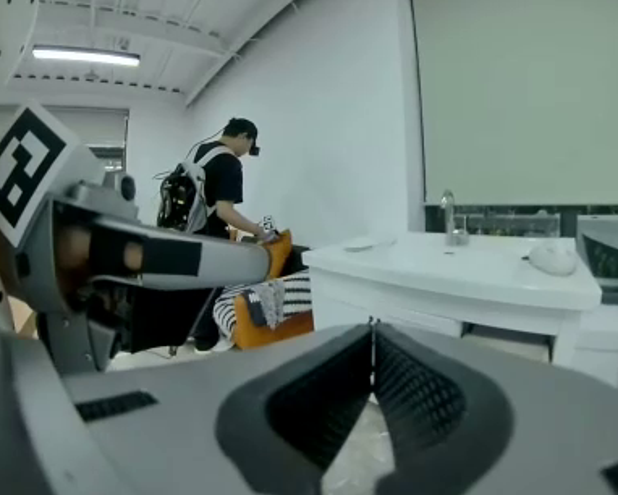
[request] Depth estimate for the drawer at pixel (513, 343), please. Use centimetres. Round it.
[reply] 54
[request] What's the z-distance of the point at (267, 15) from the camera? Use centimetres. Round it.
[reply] 165
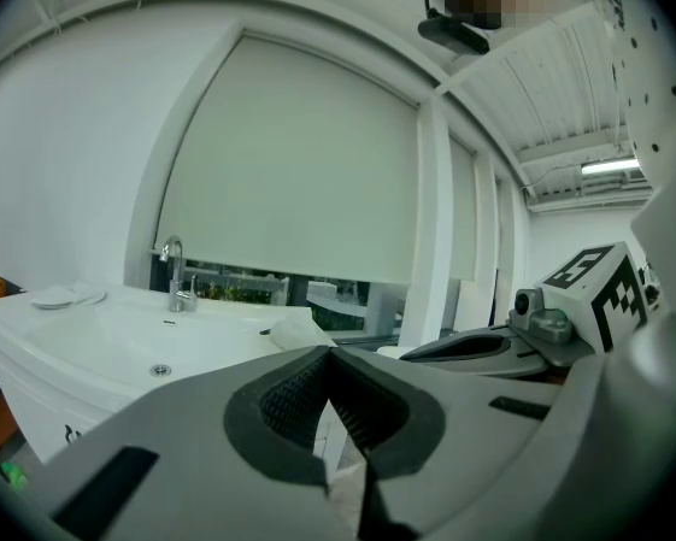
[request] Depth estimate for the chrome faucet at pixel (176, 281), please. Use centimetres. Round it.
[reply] 48
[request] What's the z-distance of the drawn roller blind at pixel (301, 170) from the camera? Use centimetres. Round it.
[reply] 88
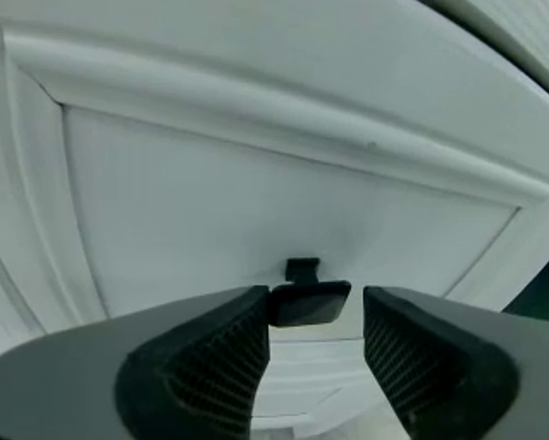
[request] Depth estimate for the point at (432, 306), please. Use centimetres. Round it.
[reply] 7
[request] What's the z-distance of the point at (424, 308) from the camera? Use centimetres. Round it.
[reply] 7
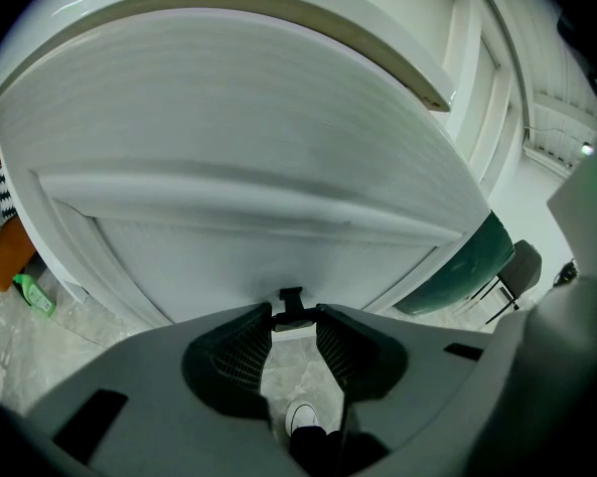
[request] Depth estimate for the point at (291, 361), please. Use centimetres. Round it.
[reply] 42
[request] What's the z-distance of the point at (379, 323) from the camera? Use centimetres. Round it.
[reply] 7
